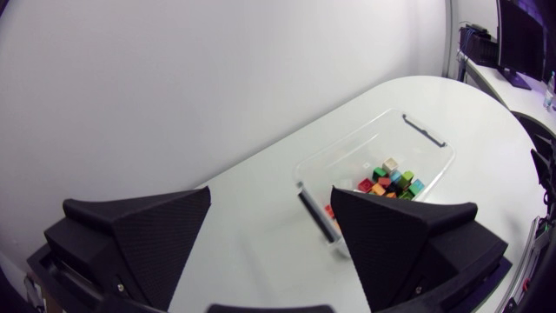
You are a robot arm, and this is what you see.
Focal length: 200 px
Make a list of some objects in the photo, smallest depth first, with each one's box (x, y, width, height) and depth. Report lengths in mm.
colored toy block: [408, 179, 16, 17]; 335 mm
colored toy block: [397, 170, 17, 19]; 362 mm
clear plastic container: [294, 110, 161, 146]; 382 mm
colored toy block: [371, 183, 15, 13]; 393 mm
colored toy block: [382, 158, 16, 16]; 411 mm
colored toy block: [373, 167, 14, 14]; 423 mm
colored toy block: [358, 178, 16, 15]; 427 mm

